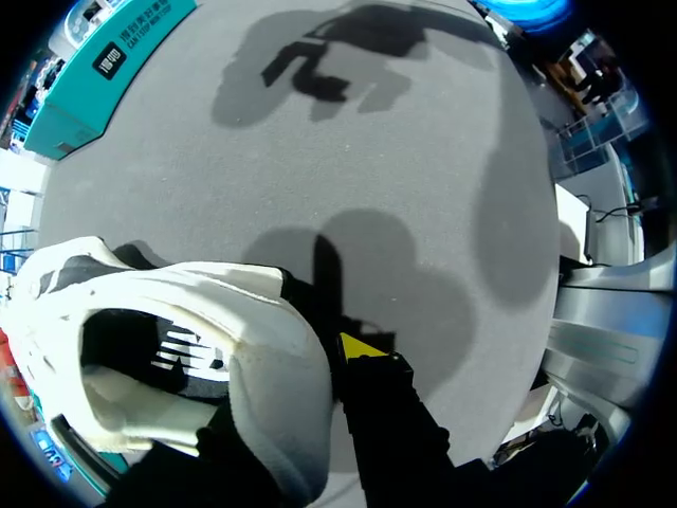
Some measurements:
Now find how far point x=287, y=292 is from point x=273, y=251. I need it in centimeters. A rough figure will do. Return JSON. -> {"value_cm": 3}
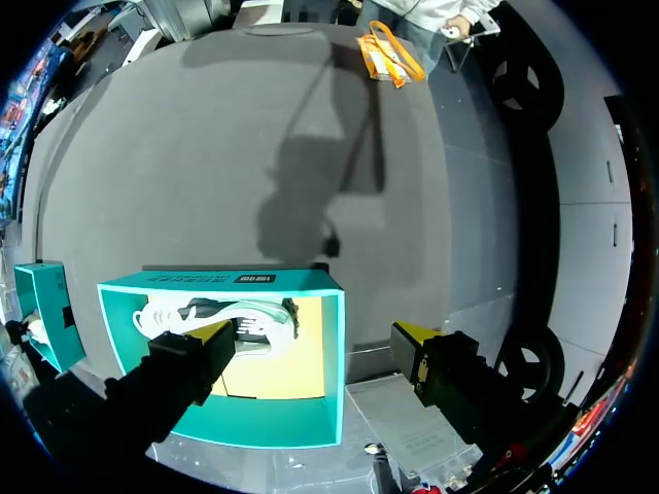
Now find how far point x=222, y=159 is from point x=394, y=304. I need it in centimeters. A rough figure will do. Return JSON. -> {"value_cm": 43}
